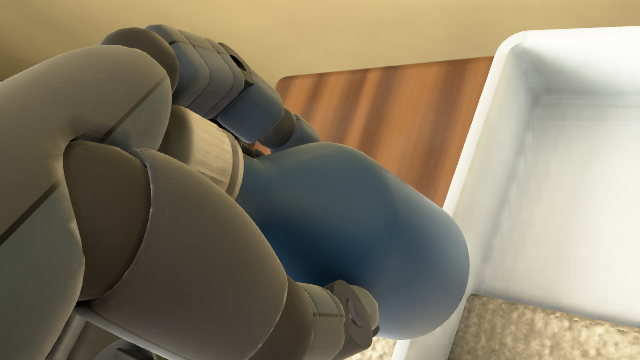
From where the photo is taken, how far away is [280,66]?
38.66 inches

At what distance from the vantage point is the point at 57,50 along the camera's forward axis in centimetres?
125.5

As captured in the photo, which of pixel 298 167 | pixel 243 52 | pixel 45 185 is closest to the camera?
pixel 45 185

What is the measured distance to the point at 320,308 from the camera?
0.11 metres

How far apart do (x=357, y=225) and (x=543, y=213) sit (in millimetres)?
189

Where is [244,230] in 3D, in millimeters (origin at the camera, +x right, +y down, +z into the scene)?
(-12, 8, 83)

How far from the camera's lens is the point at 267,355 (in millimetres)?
89

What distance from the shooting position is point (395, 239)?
5.72 inches

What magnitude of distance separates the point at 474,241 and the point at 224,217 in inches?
8.91

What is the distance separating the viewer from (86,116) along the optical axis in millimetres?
75

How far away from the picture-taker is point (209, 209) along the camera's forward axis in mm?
78

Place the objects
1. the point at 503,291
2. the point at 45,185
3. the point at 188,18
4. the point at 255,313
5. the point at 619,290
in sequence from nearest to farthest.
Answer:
the point at 45,185 → the point at 255,313 → the point at 619,290 → the point at 503,291 → the point at 188,18

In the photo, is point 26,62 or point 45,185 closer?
point 45,185

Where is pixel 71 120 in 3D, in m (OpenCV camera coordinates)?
(-0.035, -0.008, 0.073)

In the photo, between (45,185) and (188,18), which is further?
(188,18)

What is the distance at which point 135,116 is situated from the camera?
0.283 ft

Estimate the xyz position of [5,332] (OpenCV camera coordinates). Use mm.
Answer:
(-32, 15, 52)

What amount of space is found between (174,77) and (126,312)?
0.06 metres

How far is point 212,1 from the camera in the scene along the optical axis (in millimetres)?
831

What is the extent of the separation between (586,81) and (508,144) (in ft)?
0.18

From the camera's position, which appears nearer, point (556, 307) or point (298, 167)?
point (298, 167)

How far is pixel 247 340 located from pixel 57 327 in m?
0.03

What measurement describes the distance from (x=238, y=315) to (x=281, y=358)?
0.01 m
